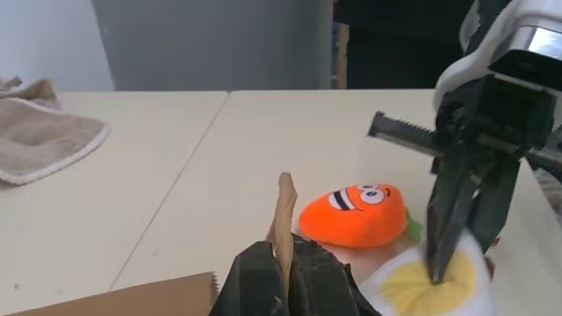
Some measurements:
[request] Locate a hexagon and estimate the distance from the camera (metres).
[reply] I don't see the hexagon anywhere in the frame.
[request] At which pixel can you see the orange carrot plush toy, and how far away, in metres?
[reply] (x=352, y=214), 0.39 m
